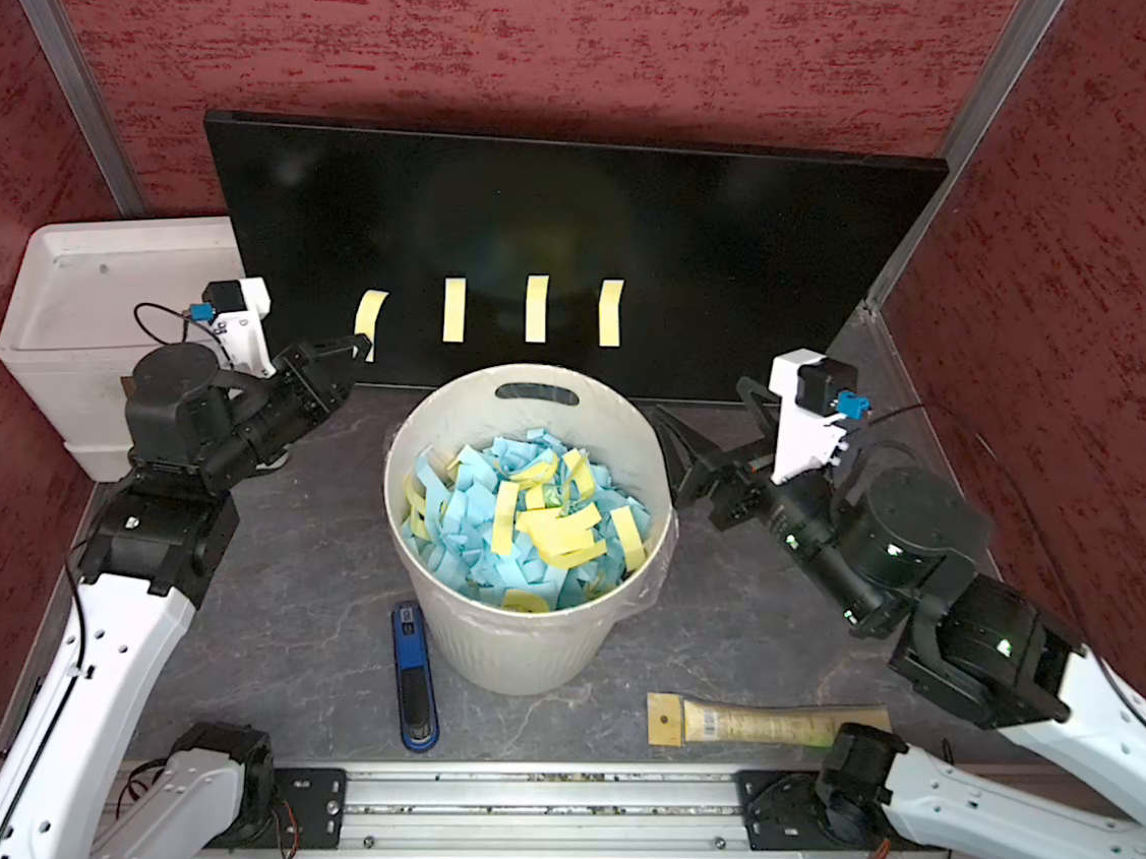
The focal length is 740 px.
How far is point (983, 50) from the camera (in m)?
0.953
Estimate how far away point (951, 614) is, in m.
0.454
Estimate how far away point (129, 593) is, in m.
0.470
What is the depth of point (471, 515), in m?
0.760
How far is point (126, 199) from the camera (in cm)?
110.1
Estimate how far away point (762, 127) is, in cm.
103.7
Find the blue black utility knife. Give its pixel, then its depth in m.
(411, 647), 0.830 m
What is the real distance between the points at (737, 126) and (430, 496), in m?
0.677
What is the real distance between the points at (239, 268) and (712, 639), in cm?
67.8
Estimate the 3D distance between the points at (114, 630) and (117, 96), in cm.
80.6
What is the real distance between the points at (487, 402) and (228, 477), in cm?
29.4
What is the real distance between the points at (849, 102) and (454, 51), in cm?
54.1
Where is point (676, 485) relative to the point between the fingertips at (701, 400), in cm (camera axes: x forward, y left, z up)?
-4.7, 3.2, -6.3
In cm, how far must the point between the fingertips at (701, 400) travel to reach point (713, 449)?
9.2
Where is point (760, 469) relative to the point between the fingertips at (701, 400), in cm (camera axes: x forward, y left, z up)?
-9.3, -1.5, -4.3
